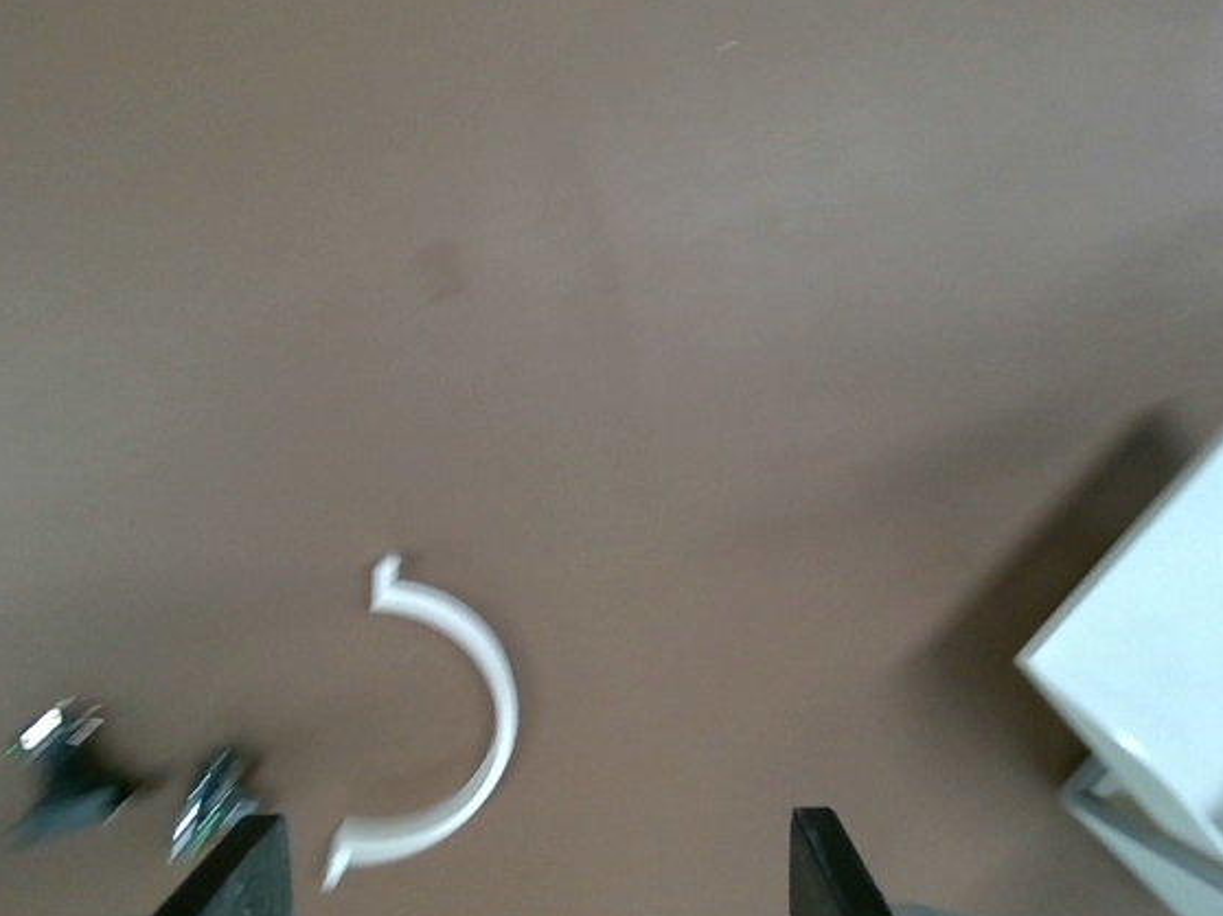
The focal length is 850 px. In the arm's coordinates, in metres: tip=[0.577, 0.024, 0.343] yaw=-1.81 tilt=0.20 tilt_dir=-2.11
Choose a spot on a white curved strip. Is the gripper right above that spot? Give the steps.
White curved strip: pixel (364, 840)
Spot straight below the gripper: (468, 531)
Offset right in the image ≈ -0.071 m
Offset up in the image ≈ -0.183 m
Image right, in the arm's axes = (cos(yaw), sin(yaw)) = (cos(-1.81), sin(-1.81)) = (-0.237, -0.972)
Image up, in the arm's axes = (-sin(yaw), cos(yaw)) = (0.972, -0.237)
Move = offset right · image right + offset up · image up = -0.071 · (-0.237, -0.972) + (-0.183) · (0.972, -0.237) = (-0.161, 0.112) m
Target = tip + move = (0.577, 0.024) + (-0.161, 0.112) = (0.416, 0.136) m
Length of the move = √((-0.161)² + 0.112²) = 0.196 m
Lined up (within 0.02 m)? 0.196 ≥ 0.02, so no
